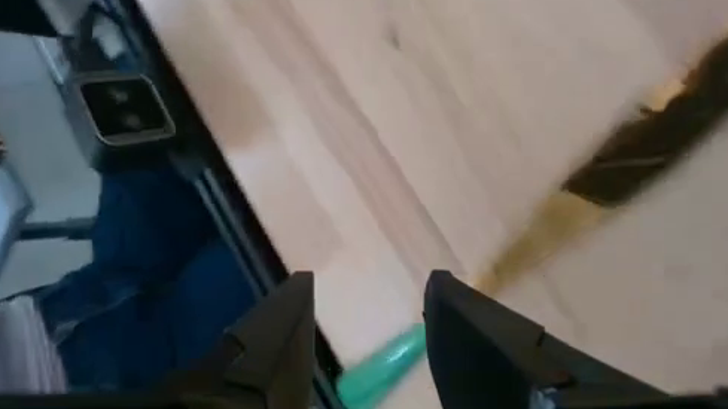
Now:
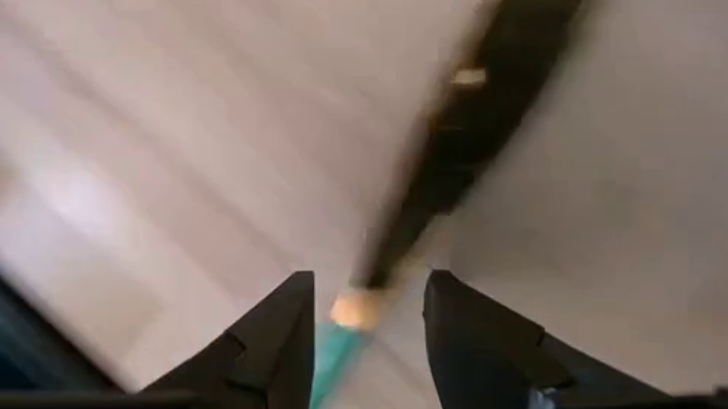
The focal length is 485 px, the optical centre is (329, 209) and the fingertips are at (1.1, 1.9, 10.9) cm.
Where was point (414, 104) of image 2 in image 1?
[560, 167]
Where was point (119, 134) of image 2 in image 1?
[357, 130]
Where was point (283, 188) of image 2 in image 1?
[456, 195]
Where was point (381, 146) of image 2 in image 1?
[530, 188]
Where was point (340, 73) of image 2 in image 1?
[515, 136]
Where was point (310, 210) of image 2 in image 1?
[470, 214]
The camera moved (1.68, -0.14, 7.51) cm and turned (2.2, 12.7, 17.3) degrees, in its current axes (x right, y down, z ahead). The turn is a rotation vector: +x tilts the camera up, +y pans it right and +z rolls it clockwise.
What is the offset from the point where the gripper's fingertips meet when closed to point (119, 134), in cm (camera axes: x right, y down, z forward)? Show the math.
Same point in image 1: (357, 130)
Lens distortion: small
With the camera's turn undone = (357, 130) rotated by (-2.2, -12.7, -17.3) degrees = (228, 159)
Disparity in x = 228 - 119 = 109 px
Pixels from centre = 228 - 329 = -101 px
Depth = (focal length * move right - pixels from centre * move ahead) / disparity = (485 * 1.68 - (-101) * 7.51) / 109 = (814.8 - (-758.51)) / 109 = 1573.31 / 109 = 14.4 cm
Right of the camera = (x - centre x) * depth / focal length = (119 - 329) * 14.4 / 485 = -6.2 cm
Down from the camera = (y - centre y) * depth / focal length = (134 - 209) * 14.4 / 485 = -2.2 cm
From the fingertips = (right, down, depth) - fingertips = (-6.2, -2.2, 14.4) - (1.1, 1.9, 10.9) = (-7.3, -4.1, 3.5) cm
If I closed now, would that point be between the fingertips? no
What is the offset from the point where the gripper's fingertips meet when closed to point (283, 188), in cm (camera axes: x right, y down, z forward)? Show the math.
Same point in image 1: (456, 195)
Lens distortion: small
With the camera's turn undone = (456, 195) rotated by (-2.2, -12.7, -17.3) degrees = (340, 193)
Disparity in x = 340 - 283 = 57 px
Pixels from centre = 340 - 329 = 11 px
Depth = (focal length * move right - pixels from centre * move ahead) / disparity = (485 * 1.68 - 11 * 7.51) / 57 = (814.8 - 82.61) / 57 = 732.19 / 57 = 12.8 cm
Right of the camera = (x - centre x) * depth / focal length = (283 - 329) * 12.8 / 485 = -1.2 cm
Down from the camera = (y - centre y) * depth / focal length = (188 - 209) * 12.8 / 485 = -0.6 cm
From the fingertips = (right, down, depth) - fingertips = (-1.2, -0.6, 12.8) - (1.1, 1.9, 10.9) = (-2.3, -2.5, 1.9) cm
If I closed now, would that point be between the fingertips? no
